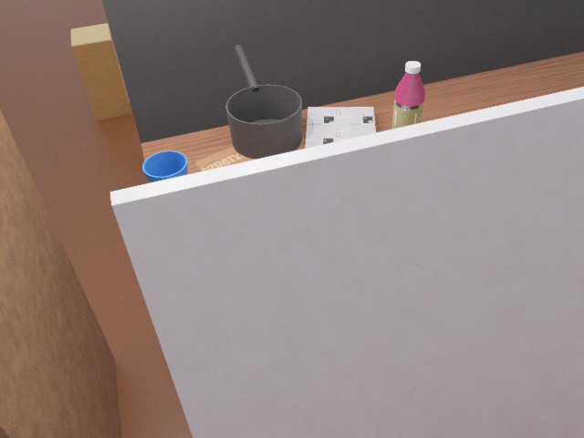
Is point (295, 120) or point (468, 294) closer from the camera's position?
point (468, 294)

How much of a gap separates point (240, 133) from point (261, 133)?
0.170ft

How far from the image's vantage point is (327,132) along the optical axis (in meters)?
1.261

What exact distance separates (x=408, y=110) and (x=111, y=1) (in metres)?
0.780

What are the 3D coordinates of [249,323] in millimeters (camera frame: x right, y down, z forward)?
(-50, 124, 659)

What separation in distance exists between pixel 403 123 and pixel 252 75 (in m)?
0.385

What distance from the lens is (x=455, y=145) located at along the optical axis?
57.4 cm

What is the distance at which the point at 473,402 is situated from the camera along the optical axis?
3.299ft

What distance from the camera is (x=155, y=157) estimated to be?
3.697 ft

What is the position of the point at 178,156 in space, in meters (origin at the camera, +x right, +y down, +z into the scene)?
(-0.232, -0.127, 1.130)

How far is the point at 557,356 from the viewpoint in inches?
38.88

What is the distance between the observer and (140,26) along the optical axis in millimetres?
1423

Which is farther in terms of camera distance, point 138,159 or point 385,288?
point 138,159

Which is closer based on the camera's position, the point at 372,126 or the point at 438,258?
the point at 438,258

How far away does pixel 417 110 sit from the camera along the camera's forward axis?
1.170 m

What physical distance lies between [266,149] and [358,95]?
65.7 cm

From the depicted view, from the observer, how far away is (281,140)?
3.974ft

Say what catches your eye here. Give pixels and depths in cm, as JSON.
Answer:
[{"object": "pot", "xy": [264, 110], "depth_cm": 133.9}, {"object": "bottle", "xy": [409, 98], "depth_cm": 114.7}]
